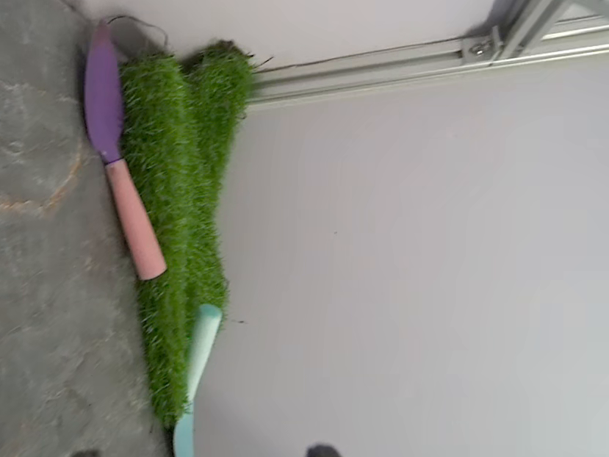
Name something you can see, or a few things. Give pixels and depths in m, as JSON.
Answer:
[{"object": "turf", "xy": [181, 160], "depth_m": 0.450}]

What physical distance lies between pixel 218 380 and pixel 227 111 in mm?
326

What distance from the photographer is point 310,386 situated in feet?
2.112

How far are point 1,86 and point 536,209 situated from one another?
0.566 metres

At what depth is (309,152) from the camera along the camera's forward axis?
0.644 metres

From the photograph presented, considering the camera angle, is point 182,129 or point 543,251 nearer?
point 182,129

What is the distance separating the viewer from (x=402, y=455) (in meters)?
0.638

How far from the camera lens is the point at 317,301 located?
2.111 feet

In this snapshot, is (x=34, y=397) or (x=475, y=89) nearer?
(x=34, y=397)

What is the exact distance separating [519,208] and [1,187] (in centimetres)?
55.0

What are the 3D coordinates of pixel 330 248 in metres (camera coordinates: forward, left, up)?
(0.642, -0.026, -0.022)

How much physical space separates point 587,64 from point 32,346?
62.8 cm

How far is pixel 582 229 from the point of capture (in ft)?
2.044

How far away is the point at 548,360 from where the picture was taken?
24.66 inches

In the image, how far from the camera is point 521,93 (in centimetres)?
62.7

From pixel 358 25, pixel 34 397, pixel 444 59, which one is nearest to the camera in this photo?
pixel 34 397

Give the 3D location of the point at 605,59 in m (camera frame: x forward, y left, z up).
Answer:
(0.621, -0.319, 0.177)

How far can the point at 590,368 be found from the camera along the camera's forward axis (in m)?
0.623
